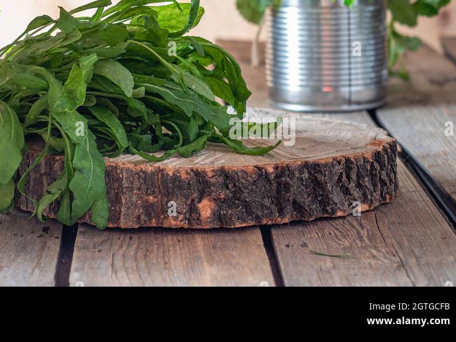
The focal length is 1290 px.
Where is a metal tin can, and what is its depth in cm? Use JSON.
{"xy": [327, 51], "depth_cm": 107.5}
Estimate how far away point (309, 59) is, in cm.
107.9
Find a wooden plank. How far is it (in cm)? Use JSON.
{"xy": [170, 257], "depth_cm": 75.2}
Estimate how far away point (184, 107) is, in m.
0.82
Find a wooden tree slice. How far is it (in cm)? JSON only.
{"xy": [243, 181], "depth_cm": 78.5}
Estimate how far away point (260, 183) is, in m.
0.79
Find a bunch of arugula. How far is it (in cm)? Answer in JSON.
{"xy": [80, 101], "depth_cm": 78.6}
